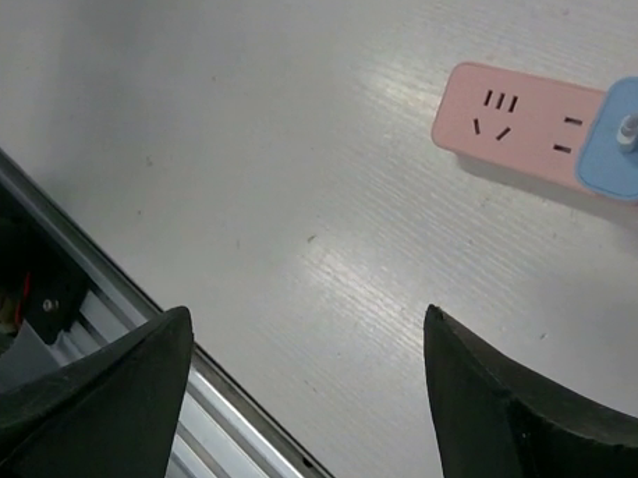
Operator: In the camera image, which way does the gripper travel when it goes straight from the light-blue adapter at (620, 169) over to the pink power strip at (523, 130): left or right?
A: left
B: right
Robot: A
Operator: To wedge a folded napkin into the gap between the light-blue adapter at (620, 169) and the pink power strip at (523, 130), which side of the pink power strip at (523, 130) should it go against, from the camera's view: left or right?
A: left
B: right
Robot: B
